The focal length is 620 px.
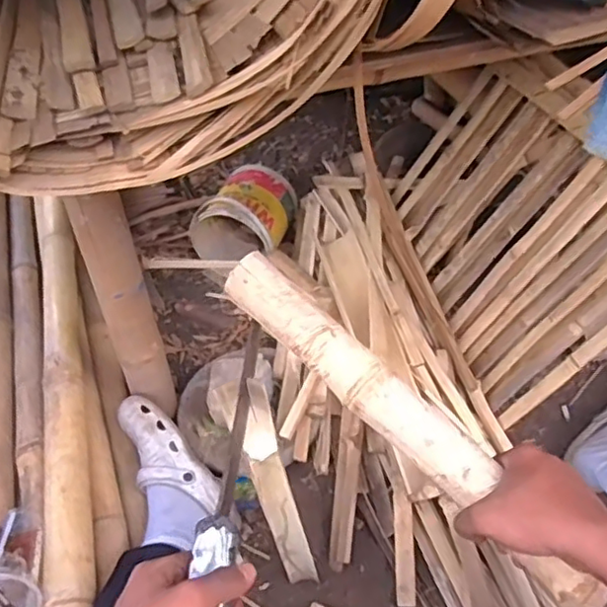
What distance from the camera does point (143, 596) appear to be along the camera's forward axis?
1.296 feet

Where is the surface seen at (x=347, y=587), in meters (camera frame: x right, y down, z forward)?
(0.066, 0.425, 0.916)

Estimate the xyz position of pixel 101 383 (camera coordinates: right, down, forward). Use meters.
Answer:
(-0.359, 0.142, 1.095)

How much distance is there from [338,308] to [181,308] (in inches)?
16.03

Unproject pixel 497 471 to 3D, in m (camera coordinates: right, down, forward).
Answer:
(0.160, 0.138, 0.509)

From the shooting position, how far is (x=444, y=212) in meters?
1.137

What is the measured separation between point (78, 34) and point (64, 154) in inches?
6.76

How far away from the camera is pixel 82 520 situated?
81.5 centimetres

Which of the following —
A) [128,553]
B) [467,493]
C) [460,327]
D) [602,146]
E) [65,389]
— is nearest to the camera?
[602,146]

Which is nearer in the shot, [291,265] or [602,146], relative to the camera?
[602,146]

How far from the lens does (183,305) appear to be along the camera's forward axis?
131.7cm

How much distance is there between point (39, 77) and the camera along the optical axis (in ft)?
2.015

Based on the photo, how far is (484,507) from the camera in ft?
1.565

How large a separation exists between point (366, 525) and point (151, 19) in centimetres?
75.9

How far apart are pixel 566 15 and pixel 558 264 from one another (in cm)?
41.1

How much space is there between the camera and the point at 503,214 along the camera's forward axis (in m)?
1.036

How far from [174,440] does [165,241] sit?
603mm

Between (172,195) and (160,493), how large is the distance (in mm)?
789

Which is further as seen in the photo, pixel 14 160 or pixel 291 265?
pixel 291 265

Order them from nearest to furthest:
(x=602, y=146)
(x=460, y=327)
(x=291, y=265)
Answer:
1. (x=602, y=146)
2. (x=460, y=327)
3. (x=291, y=265)

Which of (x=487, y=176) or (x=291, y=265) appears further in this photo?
(x=291, y=265)

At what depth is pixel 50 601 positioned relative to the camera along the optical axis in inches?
28.58

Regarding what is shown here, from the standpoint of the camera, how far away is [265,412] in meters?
0.589
